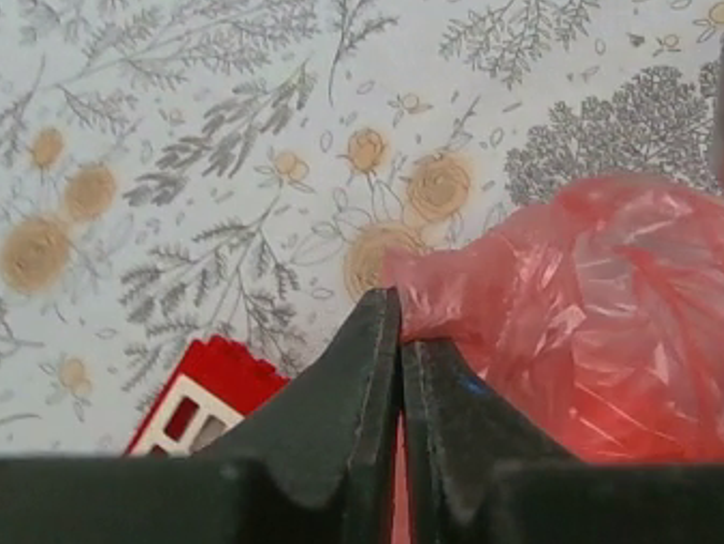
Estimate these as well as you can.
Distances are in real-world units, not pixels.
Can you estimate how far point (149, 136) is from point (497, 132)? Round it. Around 17 cm.
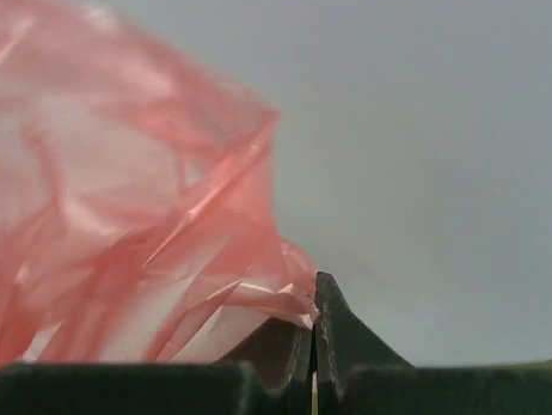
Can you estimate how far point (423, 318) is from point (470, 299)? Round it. Around 7 cm.
